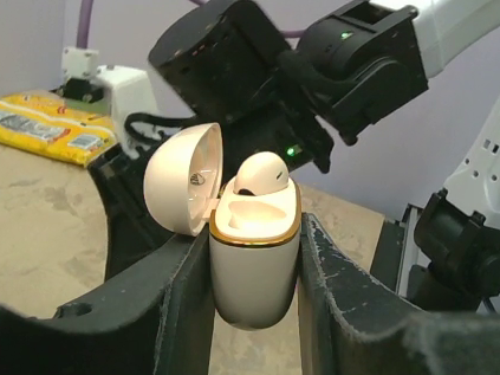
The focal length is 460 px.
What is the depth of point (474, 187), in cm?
43.1
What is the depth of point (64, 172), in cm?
63.0
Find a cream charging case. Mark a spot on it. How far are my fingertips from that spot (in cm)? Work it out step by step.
Where the fingertips would meet: at (257, 226), depth ≈ 14.8 cm
Cream charging case: at (253, 228), depth ≈ 10.9 cm
Ahead = object depth - fingertip depth = 10.9 - 14.8 = -3.9 cm
Right of the fingertips ≈ 0.1 cm
Down from the fingertips ≈ -0.6 cm
Total distance = √(ahead² + right² + down²) = √((-3.9)² + 0.1² + (-0.6)²) = 3.9 cm
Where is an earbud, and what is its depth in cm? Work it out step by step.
Pixel: (264, 173)
Opposite edges: (238, 173), (287, 173)
Size in the image = 287 - 238 = 49 px
Actual size ≈ 1.4 cm
Depth = focal length × actual size / size in the image = 460 × 1.4 / 49 = 13.1 cm
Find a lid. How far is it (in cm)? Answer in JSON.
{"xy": [184, 169], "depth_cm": 10.5}
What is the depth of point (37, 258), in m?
0.464
